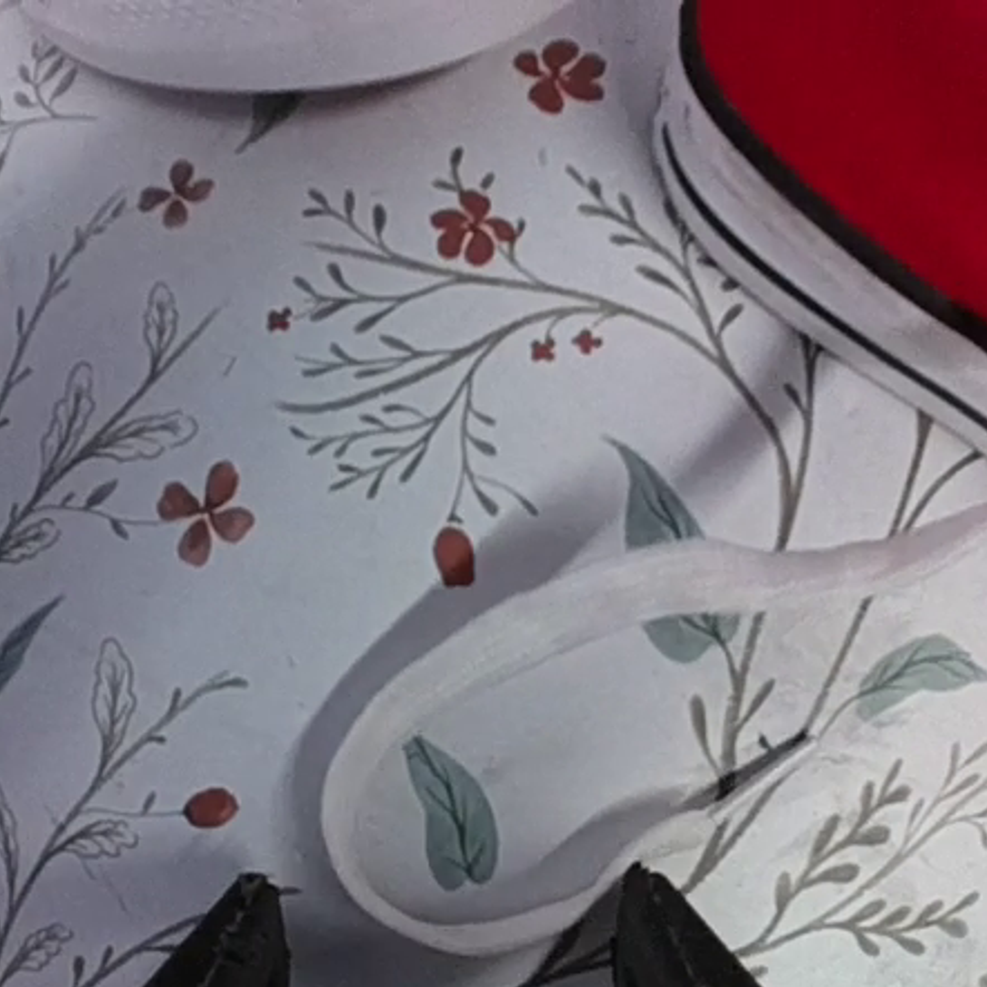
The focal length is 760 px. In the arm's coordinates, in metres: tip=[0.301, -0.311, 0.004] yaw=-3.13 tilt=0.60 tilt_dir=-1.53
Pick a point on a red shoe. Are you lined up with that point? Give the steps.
Red shoe: at (930, 179)
Where the gripper would land if lowered vertically: (452, 905)
Gap right in the image ~ 0.055 m
Gap up in the image ~ 0.084 m
Image right, in the arm's axes = (cos(yaw), sin(yaw)) = (cos(-3.13), sin(-3.13)) = (-1.000, -0.012)
Image up, in the arm's axes = (-sin(yaw), cos(yaw)) = (0.012, -1.000)
Move = gap right * image right + gap up * image up = 0.055 * (-1.000, -0.012) + 0.084 * (0.012, -1.000) = (-0.054, -0.085) m
New position = tip + move = (0.301, -0.311) + (-0.054, -0.085) = (0.247, -0.396) m
Length of the move = sqrt((-0.054)**2 + (-0.085)**2) = 0.101 m
Lined up (within 0.02 m)? 0.101 >= 0.02, so no
